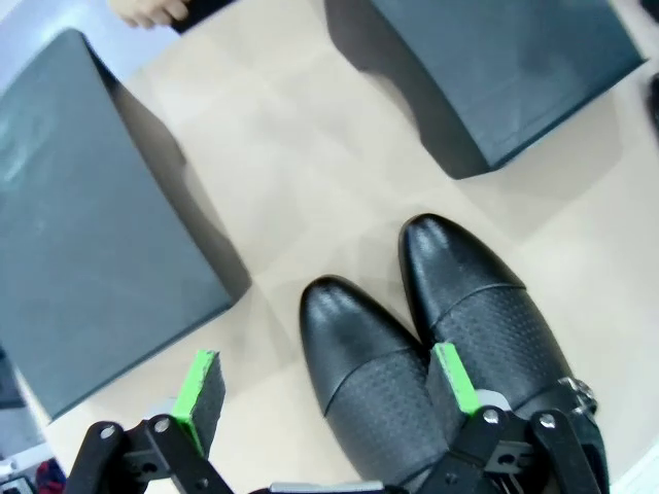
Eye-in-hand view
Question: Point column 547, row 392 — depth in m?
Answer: 0.178 metres

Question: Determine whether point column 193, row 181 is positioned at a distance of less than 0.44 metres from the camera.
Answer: yes

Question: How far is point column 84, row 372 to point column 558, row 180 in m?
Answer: 0.398 metres

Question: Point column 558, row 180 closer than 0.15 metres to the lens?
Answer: no

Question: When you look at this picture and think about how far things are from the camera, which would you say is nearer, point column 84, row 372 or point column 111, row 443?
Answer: point column 111, row 443

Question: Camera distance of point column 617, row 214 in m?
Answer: 0.255 metres

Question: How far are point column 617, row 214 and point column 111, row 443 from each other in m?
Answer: 0.366 metres

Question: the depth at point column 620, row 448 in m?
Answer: 0.231 metres

